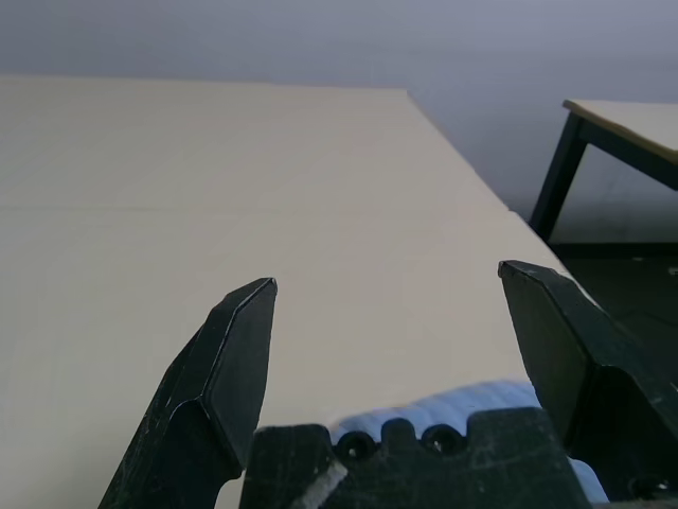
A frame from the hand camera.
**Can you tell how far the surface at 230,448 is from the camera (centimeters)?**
around 8.6 cm

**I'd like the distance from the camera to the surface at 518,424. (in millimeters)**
around 62 mm

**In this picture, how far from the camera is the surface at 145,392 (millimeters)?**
around 226 mm

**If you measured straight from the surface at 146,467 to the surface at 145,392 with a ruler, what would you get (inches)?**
around 7.1 in

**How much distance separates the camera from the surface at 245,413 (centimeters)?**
around 9.5 cm

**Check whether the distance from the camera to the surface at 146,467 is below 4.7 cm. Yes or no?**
no

